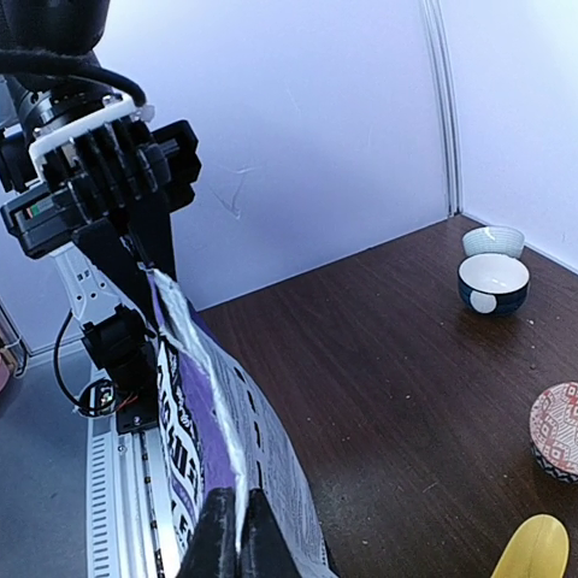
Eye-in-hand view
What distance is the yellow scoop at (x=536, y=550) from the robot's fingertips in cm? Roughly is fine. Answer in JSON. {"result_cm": 31}
